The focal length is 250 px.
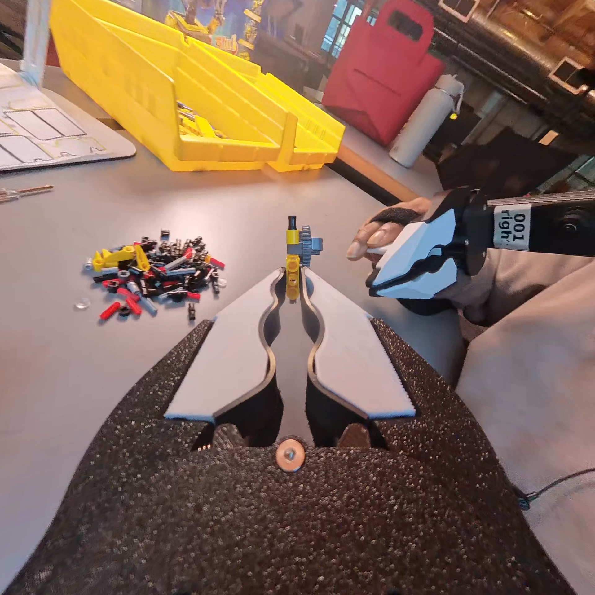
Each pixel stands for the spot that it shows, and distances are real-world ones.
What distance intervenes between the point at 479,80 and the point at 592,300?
6.73 metres

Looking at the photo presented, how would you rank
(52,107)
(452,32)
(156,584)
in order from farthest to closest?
1. (452,32)
2. (52,107)
3. (156,584)

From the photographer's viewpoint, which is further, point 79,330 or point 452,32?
point 452,32

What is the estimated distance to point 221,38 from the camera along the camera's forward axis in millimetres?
520

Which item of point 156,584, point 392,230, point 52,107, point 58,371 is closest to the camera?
point 156,584

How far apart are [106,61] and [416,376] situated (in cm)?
47.5

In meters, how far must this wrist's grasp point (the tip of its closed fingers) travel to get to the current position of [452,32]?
7.03

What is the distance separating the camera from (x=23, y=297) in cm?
16.6

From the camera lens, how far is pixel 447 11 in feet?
14.52

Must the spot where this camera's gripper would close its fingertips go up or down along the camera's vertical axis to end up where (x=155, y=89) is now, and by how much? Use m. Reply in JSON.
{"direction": "up", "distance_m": 0.220}

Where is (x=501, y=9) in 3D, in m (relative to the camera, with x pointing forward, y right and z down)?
(4.207, 3.439, -4.849)

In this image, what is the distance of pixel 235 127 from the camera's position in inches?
18.44

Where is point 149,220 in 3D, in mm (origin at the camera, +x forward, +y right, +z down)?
(262, -155, -81)

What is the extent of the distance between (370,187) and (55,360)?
730 mm

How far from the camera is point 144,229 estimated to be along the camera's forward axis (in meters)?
0.25

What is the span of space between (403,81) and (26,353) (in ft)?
3.65

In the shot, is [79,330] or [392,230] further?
[392,230]

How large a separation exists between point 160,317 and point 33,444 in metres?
0.10

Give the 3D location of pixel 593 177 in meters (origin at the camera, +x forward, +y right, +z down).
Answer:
(4.488, 5.329, -2.164)

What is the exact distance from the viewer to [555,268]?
305 millimetres

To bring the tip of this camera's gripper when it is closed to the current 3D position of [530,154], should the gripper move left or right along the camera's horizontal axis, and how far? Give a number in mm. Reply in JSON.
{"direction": "right", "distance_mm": 876}

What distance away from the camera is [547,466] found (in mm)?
176

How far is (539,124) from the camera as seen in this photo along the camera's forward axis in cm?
455.7

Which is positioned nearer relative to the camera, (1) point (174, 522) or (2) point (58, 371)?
(1) point (174, 522)

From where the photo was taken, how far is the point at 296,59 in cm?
310.6

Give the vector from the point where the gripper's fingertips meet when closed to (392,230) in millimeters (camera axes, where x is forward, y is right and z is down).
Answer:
(56, 79, -41)

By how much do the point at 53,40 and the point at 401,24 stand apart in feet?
2.92
